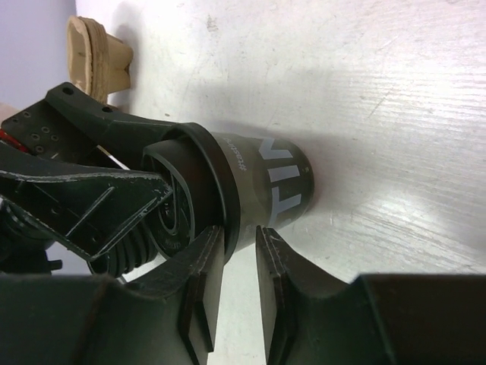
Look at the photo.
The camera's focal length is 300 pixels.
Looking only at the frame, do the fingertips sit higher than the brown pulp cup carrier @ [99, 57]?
no
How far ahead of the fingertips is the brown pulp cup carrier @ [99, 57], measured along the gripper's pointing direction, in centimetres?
28.6 cm
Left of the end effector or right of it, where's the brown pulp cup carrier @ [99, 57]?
left
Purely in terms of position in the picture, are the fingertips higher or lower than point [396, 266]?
higher
